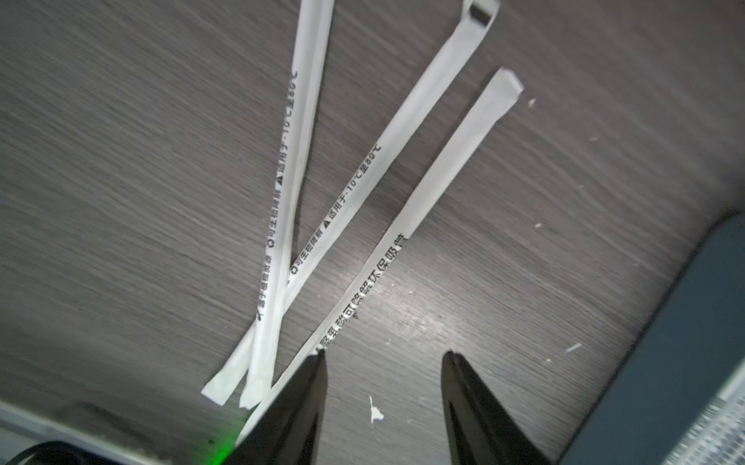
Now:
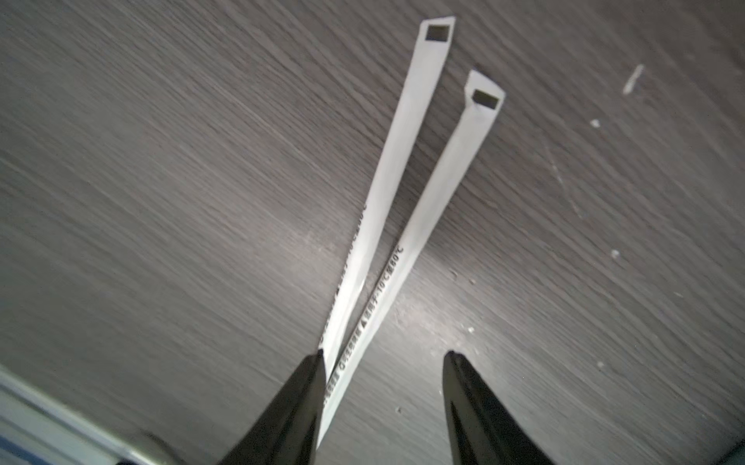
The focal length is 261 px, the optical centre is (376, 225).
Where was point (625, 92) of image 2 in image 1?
out of view
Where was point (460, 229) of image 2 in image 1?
[386, 96]
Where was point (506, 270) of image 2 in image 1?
[436, 135]
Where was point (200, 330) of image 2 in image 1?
[128, 256]
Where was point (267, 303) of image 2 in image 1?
[199, 211]
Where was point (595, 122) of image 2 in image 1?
out of view
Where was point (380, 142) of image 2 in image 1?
[292, 8]
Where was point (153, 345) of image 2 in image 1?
[75, 286]
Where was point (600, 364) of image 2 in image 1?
[538, 226]
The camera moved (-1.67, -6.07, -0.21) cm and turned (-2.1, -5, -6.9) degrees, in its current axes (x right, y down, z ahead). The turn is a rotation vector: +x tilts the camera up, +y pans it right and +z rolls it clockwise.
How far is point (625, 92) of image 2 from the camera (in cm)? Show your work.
In image 1: out of view, so can't triangulate
Estimated depth ≈ 10.0 cm
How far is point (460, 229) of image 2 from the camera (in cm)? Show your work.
In image 1: (386, 96)
Lens distortion: small, but non-square pixels can throw off triangulation
Estimated depth ≈ 12.0 cm
